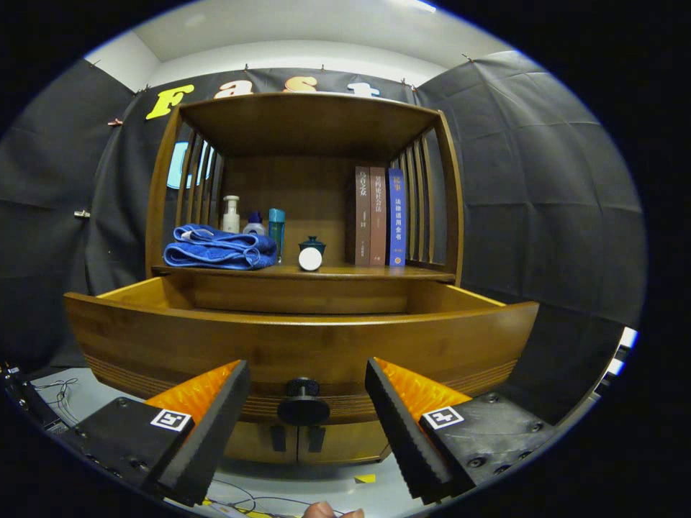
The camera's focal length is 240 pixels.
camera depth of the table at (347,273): 35 cm
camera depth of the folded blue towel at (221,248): 34 cm
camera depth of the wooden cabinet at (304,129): 48 cm
